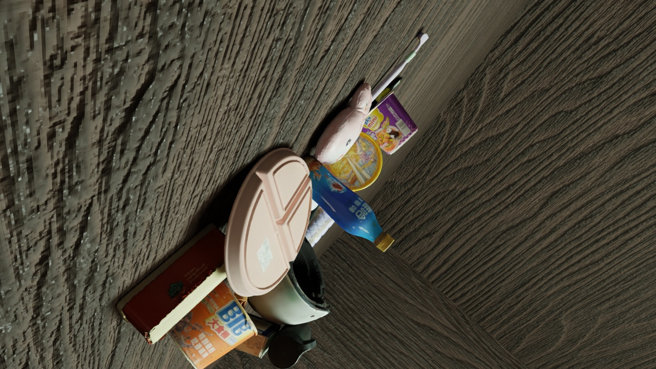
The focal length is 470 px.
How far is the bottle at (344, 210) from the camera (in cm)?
84.6
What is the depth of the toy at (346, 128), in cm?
82.9
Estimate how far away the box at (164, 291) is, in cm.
65.9
